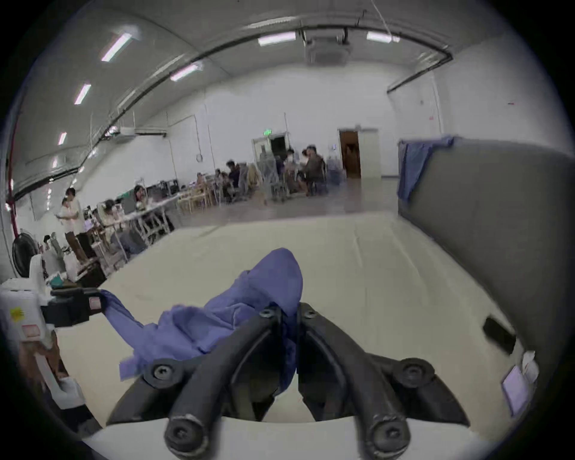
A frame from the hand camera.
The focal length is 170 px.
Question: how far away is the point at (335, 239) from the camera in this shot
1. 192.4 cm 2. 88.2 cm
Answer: 2

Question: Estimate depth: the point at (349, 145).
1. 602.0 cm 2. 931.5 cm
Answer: 1

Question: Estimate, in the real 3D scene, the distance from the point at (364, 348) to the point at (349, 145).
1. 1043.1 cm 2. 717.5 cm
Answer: 2

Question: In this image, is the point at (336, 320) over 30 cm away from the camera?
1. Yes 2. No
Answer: 1

